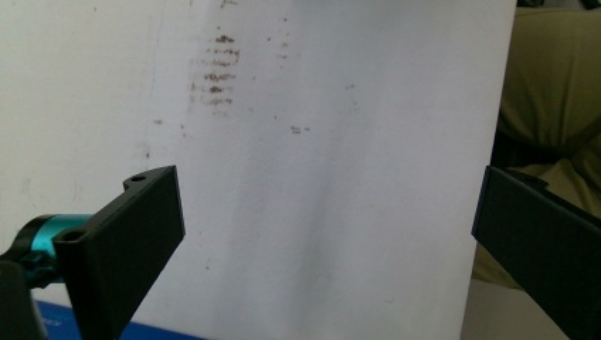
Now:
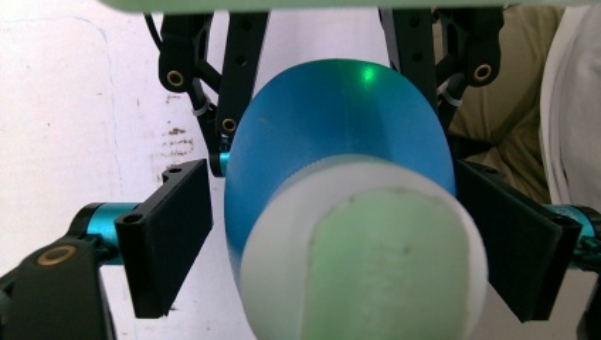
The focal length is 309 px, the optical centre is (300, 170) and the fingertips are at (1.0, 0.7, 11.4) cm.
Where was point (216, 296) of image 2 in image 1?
[224, 232]
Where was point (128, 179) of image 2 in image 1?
[161, 81]
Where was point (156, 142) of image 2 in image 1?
[200, 47]
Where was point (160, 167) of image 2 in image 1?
[198, 75]
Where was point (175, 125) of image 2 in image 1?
[224, 32]
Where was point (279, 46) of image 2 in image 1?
out of view
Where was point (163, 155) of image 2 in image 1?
[204, 62]
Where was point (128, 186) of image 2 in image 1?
[159, 89]
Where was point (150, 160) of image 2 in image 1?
[189, 66]
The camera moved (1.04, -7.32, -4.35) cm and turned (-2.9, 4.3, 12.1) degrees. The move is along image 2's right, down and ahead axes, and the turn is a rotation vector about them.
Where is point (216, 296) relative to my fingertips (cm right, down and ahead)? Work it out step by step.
Same point in image 1: (224, 232)
Lens distortion: small
With the camera's turn undone = (224, 232) rotated by (2.9, -4.3, -12.1) degrees = (213, 234)
Shift in y = 234 - 296 = -62 px
Pixels from centre = 234 - 170 = 64 px
Depth = (focal length * move down - pixels from centre * move ahead) / shift = (309 * (-7.32) - 64 * (-4.35)) / (-62) = (-2261.88 - (-278.4)) / (-62) = -1983.48 / (-62) = 32.0 cm
Right of the camera ≈ -8.8 cm
Down from the camera ≈ 13.2 cm
From the fingertips = (right, down, depth) - fingertips = (-8.8, 13.2, 32.0) - (1.0, 0.7, 11.4) = (-9.8, 12.5, 20.6) cm
Between the fingers? no
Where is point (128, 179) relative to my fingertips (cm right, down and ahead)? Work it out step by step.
Same point in image 1: (161, 81)
Lens distortion: small
With the camera's turn undone = (161, 81) rotated by (2.9, -4.3, -12.1) degrees = (112, 96)
Shift in y = 96 - 179 = -83 px
Pixels from centre = 96 - 170 = -74 px
Depth = (focal length * move down - pixels from centre * move ahead) / shift = (309 * (-7.32) - (-74) * (-4.35)) / (-83) = (-2261.88 - 321.9) / (-83) = -2583.78 / (-83) = 31.1 cm
Right of the camera ≈ -17.5 cm
Down from the camera ≈ 0.9 cm
From the fingertips = (right, down, depth) - fingertips = (-17.5, 0.9, 31.1) - (1.0, 0.7, 11.4) = (-18.5, 0.2, 19.7) cm
Between the fingers? no
